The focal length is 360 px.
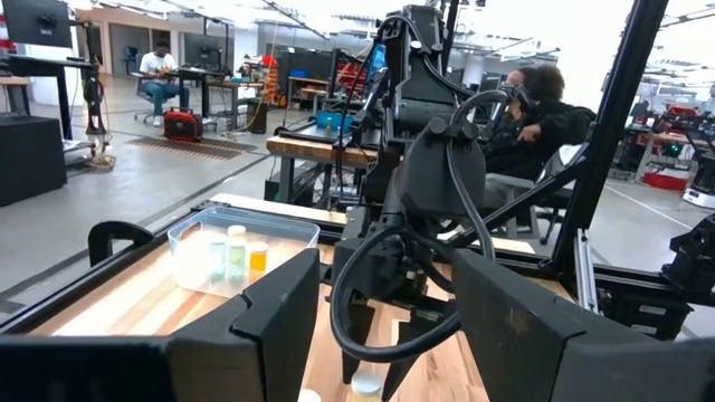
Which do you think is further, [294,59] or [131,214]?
[294,59]

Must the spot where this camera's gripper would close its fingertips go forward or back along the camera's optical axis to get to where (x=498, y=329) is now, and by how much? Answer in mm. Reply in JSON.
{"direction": "back", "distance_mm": 30}

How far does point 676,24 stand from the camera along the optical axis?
14.045 feet

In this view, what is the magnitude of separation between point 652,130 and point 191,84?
6354 mm

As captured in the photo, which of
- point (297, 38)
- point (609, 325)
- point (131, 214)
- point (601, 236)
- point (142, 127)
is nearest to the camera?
point (609, 325)

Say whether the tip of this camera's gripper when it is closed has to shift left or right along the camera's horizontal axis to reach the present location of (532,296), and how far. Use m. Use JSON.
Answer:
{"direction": "right", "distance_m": 0.026}

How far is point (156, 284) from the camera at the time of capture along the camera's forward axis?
53.2 centimetres

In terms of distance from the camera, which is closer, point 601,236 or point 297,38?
point 601,236

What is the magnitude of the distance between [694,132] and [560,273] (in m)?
5.59

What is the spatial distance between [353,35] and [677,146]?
4632 millimetres

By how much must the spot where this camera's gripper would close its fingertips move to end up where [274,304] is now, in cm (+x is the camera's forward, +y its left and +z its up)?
(-3.9, 2.7, -0.1)

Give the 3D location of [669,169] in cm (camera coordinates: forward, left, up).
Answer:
(501.0, -434.1, 48.3)

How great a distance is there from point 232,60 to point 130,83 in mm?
1718

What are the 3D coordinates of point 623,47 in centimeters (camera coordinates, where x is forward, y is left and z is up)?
(57.5, -42.5, 25.1)

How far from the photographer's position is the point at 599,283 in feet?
2.29

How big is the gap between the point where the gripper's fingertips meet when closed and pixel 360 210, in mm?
674

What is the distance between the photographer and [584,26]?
384.6 cm

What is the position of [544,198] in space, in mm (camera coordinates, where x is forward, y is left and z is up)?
(661, -339, 10)

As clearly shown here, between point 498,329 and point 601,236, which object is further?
point 601,236

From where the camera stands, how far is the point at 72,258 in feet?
6.65

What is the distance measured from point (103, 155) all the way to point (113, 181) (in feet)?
1.47

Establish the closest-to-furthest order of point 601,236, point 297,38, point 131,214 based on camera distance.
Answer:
point 131,214
point 601,236
point 297,38

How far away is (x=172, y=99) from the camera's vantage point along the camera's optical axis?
510.1 cm

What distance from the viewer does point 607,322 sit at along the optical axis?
0.07 meters

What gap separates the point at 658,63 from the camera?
4.46 m

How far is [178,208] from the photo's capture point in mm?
2865

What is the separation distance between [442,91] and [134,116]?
605.1 cm
